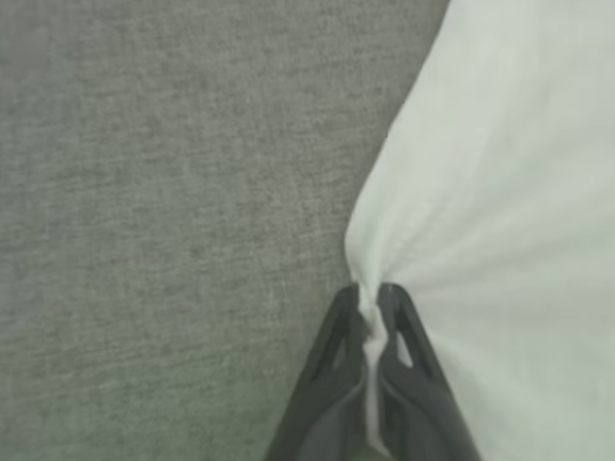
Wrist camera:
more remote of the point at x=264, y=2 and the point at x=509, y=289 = point at x=264, y=2
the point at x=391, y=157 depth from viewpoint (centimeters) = 11
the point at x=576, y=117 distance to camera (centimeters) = 11
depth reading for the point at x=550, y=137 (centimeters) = 11
